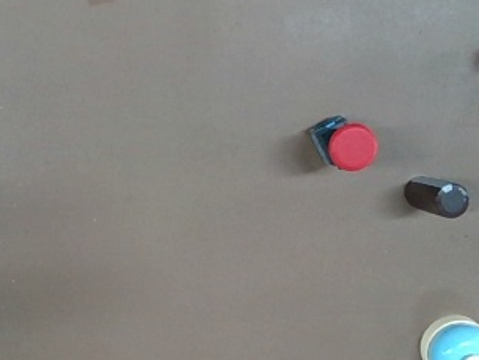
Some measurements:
The red button measures 3.9 centimetres across.
